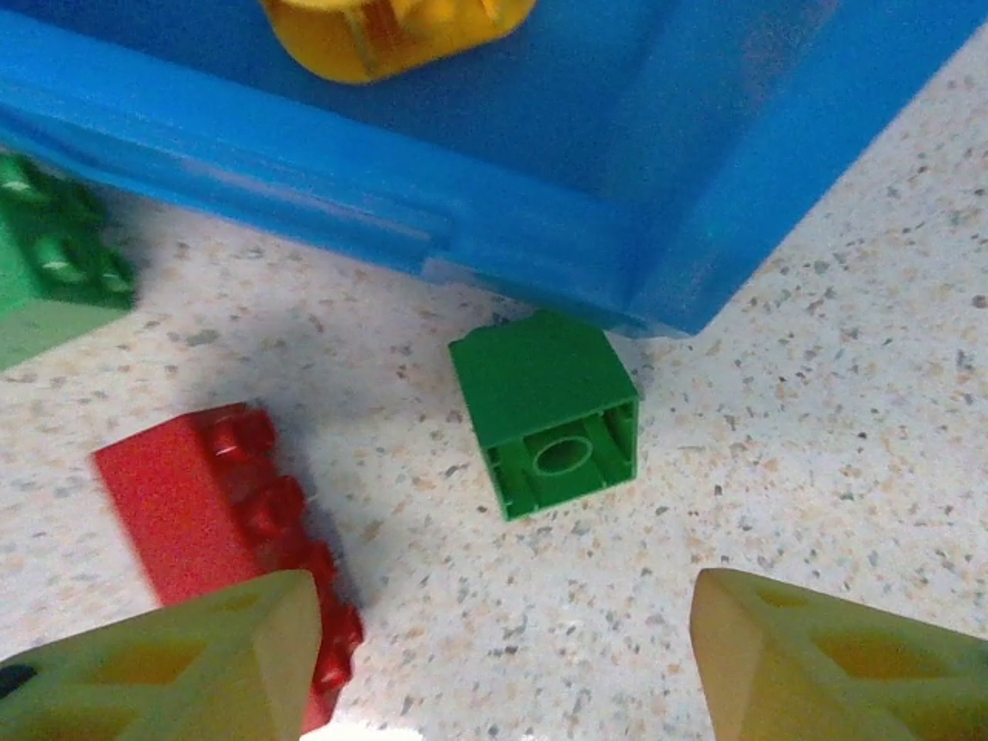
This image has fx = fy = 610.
distance from camera to the green lego @ 550,394? No need to be exact. Tell me briefly.
The green lego @ 550,394 sits about 12 cm away.
distance from camera to the red lego @ 207,508? No need to be exact. Tell me briefly.
The red lego @ 207,508 sits about 11 cm away.
Set the gripper width for the green lego @ 550,394: how wide is it? No need to be exact. Tell me briefly.
3 cm or so.
